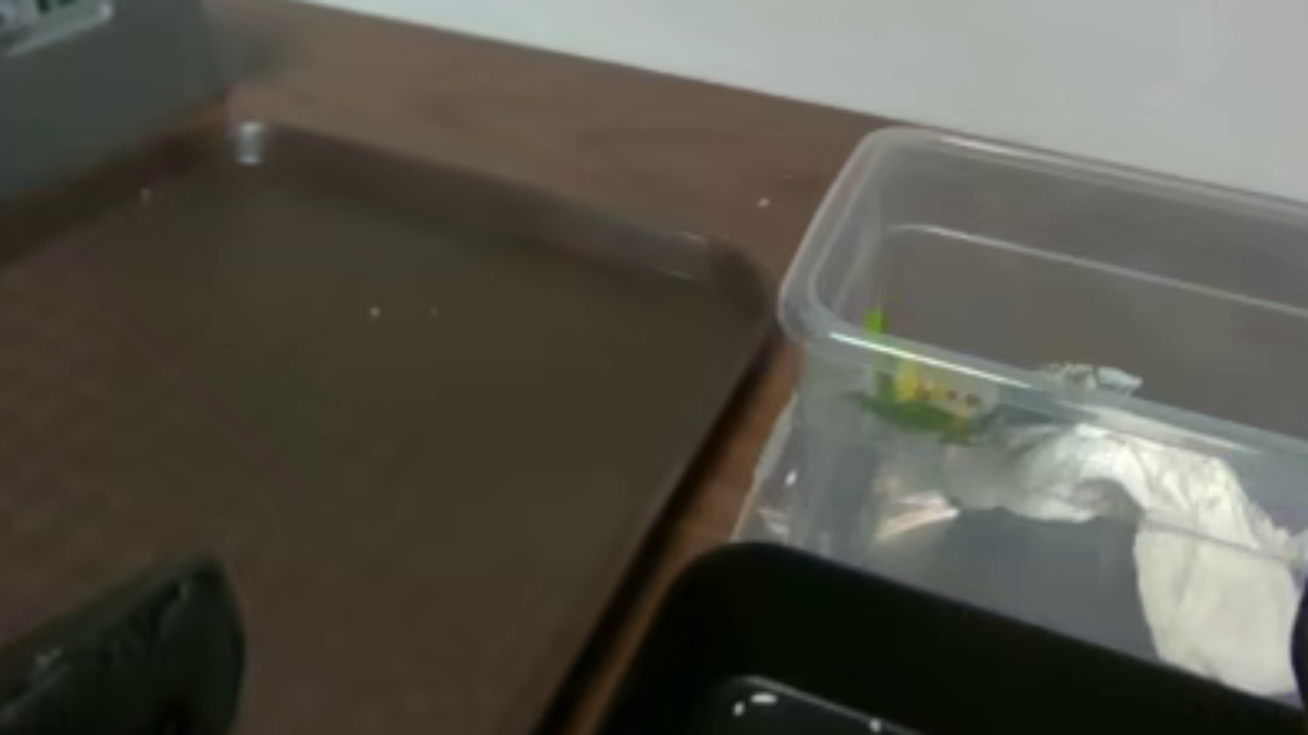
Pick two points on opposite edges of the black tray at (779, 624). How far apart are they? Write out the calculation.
Physical size ≈ 14.8 cm
Edges: (617, 698), (1259, 698)
Size in pixels = 1259 − 617 = 642 px
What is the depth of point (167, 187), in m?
0.476
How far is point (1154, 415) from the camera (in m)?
0.257
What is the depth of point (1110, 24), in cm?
56.0
